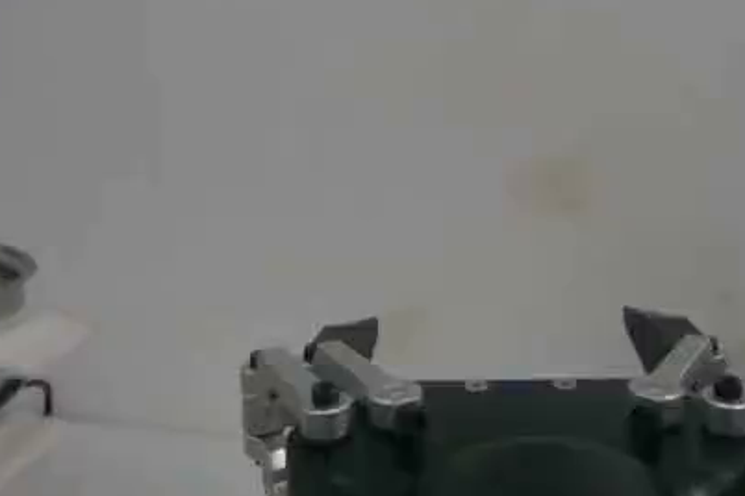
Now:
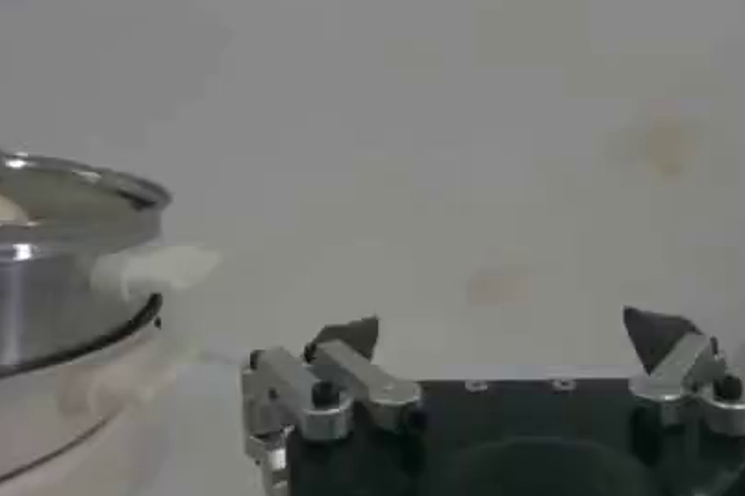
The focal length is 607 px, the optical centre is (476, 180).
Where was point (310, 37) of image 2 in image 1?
[203, 89]
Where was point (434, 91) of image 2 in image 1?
[331, 139]
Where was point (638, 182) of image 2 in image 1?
[535, 221]
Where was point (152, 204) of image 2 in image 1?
[17, 276]
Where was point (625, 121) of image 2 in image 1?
[520, 162]
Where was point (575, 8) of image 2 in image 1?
[467, 55]
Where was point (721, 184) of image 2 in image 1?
[614, 220]
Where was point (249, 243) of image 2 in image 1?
[144, 299]
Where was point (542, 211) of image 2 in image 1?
[442, 254]
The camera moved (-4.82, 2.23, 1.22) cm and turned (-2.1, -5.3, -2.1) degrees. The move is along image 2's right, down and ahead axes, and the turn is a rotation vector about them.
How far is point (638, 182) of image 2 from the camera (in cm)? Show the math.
Match in image 1: (535, 221)
Lens distortion: small
With the camera's turn undone = (535, 221) rotated by (2.1, 5.3, 2.1) degrees = (591, 202)
Parallax in x = 591 - 638 = -47 px
Pixels from centre = 591 - 476 = 115 px
Depth = (focal length * move right - pixels from centre * move ahead) / parallax = (607 * (-4.82) - 115 * 1.22) / (-47) = (-2925.74 - 140.3) / (-47) = -3066.04 / (-47) = 65.2 cm
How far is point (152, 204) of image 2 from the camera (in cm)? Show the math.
Match in image 1: (17, 276)
Lens distortion: too large to triangulate
Estimated depth ≈ 43.1 cm
